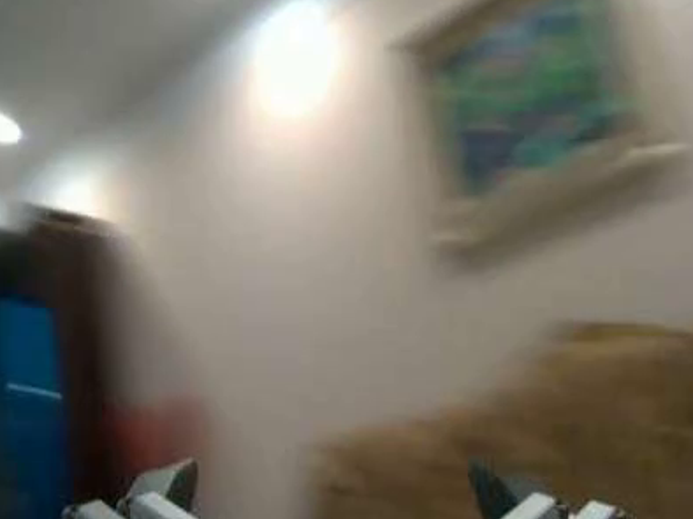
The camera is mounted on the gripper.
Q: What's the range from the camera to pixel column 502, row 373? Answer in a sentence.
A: In this image, the depth of pixel column 502, row 373 is roughly 196 cm.
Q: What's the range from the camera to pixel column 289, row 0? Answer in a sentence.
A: In this image, the depth of pixel column 289, row 0 is roughly 246 cm.
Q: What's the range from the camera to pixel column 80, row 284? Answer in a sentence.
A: In this image, the depth of pixel column 80, row 284 is roughly 262 cm.
